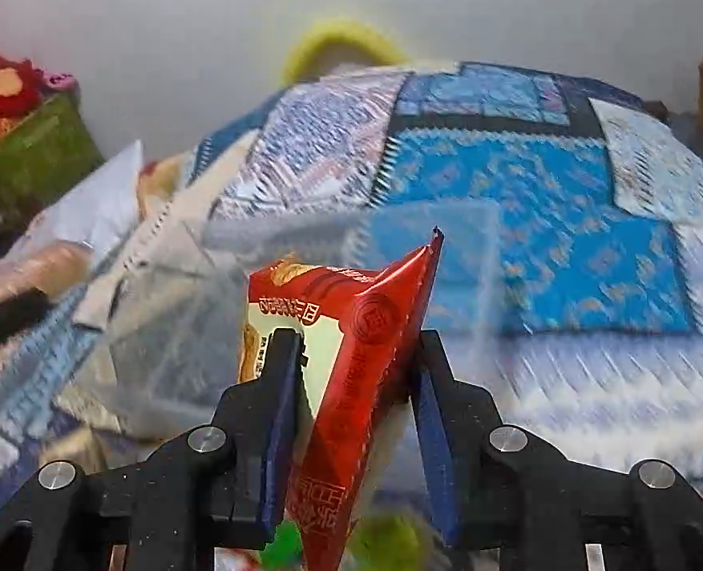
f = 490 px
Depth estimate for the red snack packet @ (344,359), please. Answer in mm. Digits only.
109
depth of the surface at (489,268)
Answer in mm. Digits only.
251
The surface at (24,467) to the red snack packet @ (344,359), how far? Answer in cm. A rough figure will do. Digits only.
37
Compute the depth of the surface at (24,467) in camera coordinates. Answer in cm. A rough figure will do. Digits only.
32
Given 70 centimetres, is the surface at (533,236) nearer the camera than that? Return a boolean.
true
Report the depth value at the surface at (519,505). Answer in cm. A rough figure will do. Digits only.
7
